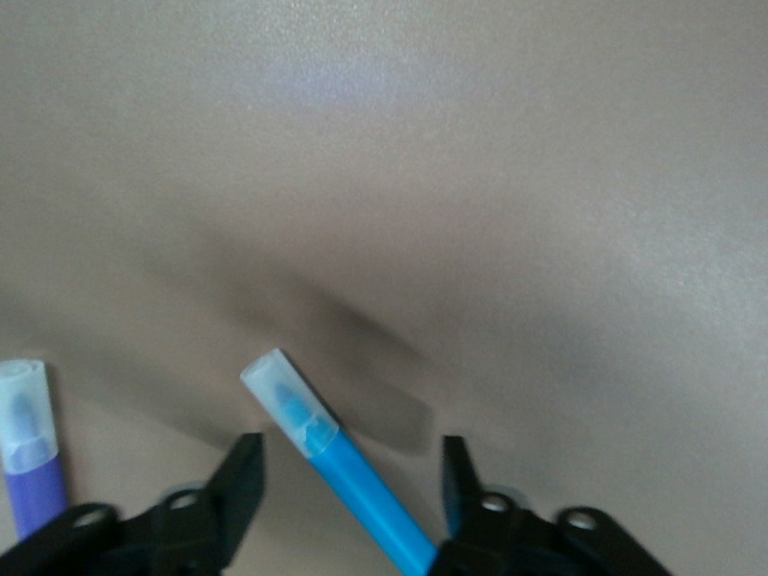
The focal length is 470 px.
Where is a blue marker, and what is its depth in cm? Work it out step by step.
Pixel: (342, 469)
Endpoints: (325, 480), (360, 451)
Size in the image = sqrt((360 - 325)^2 + (480 - 451)^2) = 45 px
True size: about 1.5 cm
Distance = focal length * true size / size in the image = 470 * 1.5 / 45 = 15.7 cm
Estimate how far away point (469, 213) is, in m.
0.141
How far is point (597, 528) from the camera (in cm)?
10.1
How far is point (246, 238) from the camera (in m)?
0.143
